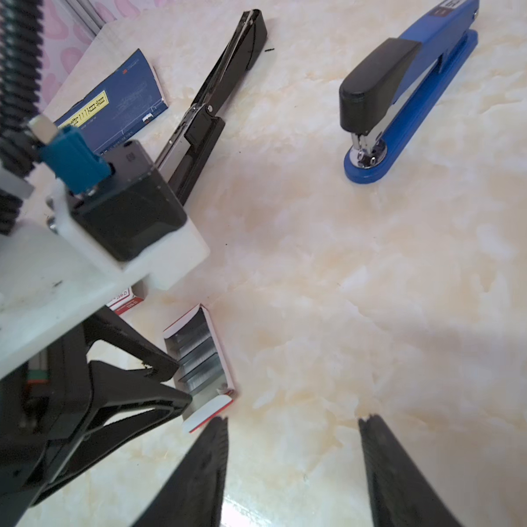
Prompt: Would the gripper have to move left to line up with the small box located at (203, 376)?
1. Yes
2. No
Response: 1

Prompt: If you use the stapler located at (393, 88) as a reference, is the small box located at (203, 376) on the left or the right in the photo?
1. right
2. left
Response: 2

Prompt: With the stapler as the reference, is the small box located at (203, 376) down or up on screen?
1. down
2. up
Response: 1

